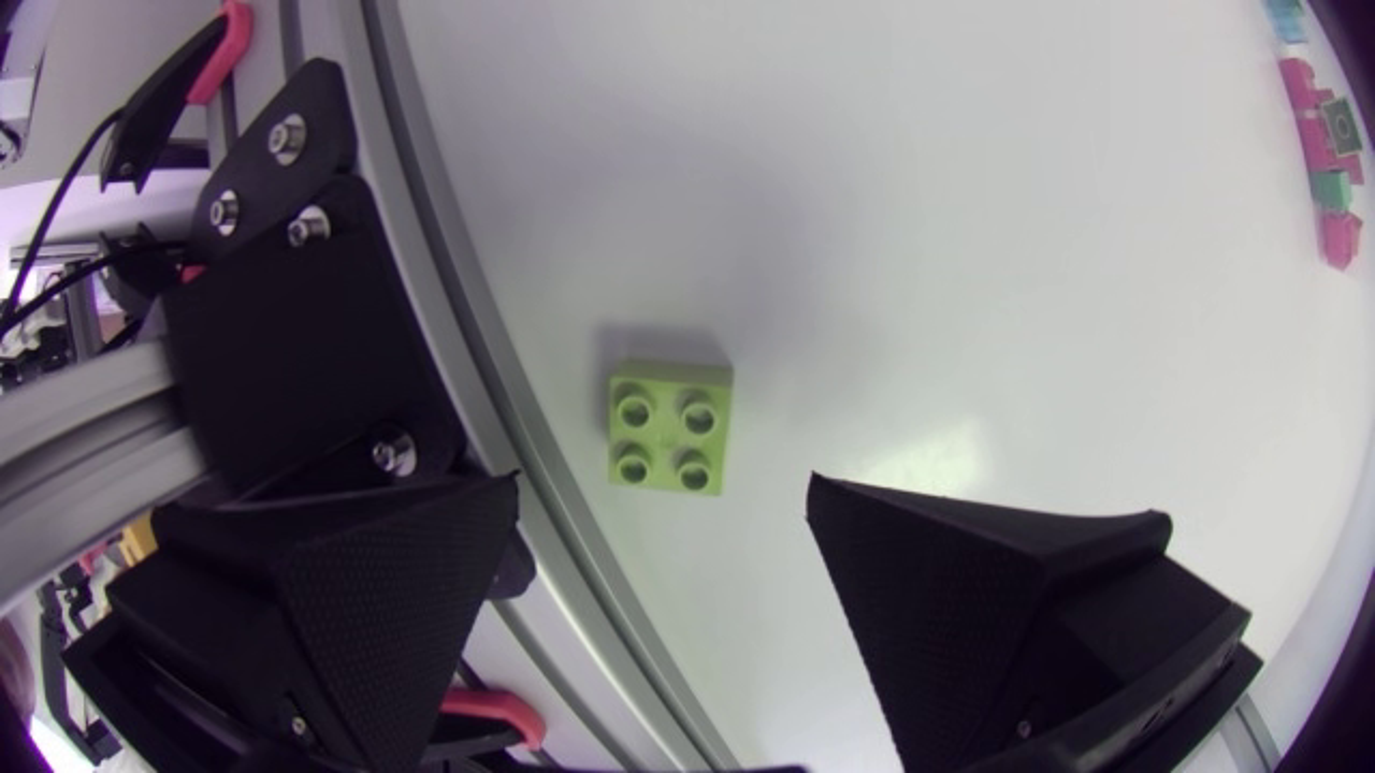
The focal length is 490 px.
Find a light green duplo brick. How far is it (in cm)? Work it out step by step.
Position in the image: (671, 398)
Edge pixels: (610, 422), (726, 431)
Size in the image = √((726 - 610)² + (431 - 422)²) = 116 px
Physical size ≈ 2.9 cm
Depth = focal length · physical size / size in the image = 490 · 2.9 / 116 = 12.2 cm
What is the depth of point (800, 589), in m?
0.15
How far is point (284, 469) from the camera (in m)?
0.07
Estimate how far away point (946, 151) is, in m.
0.11
